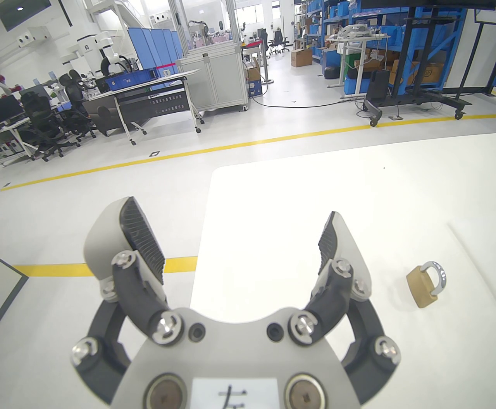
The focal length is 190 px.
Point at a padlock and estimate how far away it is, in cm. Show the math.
Pixel: (422, 290)
Opposite edges: (419, 266), (436, 299)
Size in pixels = √((436 − 419)² + (299 − 266)²) = 37 px
Real size ≈ 4.2 cm
Depth = focal length × real size / size in pixels = 190 × 4.2 / 37 = 21.6 cm
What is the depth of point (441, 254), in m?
0.258
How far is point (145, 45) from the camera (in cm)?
368.5
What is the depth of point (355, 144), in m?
1.753
